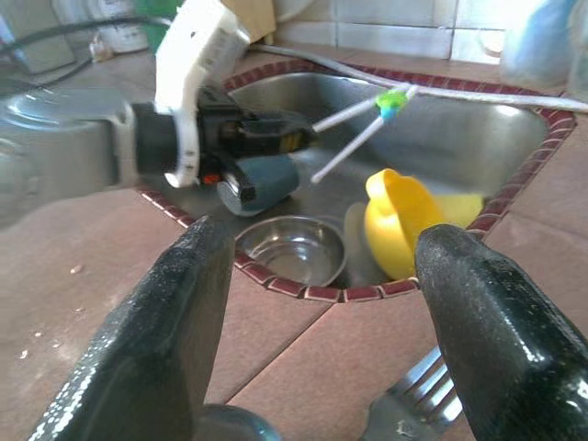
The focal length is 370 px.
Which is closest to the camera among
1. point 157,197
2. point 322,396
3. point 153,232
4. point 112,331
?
point 112,331

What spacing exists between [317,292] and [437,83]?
0.332 m

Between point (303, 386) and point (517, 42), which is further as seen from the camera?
point (517, 42)

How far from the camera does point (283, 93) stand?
562 mm

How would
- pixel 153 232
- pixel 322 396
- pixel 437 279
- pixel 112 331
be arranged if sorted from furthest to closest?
pixel 153 232 > pixel 322 396 > pixel 437 279 > pixel 112 331

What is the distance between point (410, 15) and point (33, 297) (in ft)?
1.703

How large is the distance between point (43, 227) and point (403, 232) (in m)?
0.299

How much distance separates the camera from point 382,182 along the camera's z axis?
335mm

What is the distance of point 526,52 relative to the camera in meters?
0.358

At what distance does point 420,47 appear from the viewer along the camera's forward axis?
0.499 meters

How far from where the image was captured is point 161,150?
23.5 centimetres

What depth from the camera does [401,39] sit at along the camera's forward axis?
1.682 ft

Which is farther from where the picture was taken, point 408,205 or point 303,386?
point 408,205

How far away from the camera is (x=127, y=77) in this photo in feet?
2.054

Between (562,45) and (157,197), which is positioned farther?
(562,45)

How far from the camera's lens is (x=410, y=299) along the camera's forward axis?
7.41 inches

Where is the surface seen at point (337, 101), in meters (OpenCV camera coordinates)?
(0.063, -0.165, 0.530)

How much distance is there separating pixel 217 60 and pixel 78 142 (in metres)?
0.093

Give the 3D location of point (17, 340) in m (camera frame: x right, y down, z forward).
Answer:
(-0.154, 0.069, 0.205)

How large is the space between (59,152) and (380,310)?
0.189m

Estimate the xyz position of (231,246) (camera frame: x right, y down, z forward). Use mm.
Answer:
(-17, 8, 100)

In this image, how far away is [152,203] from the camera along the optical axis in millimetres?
297

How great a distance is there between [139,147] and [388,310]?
0.175m
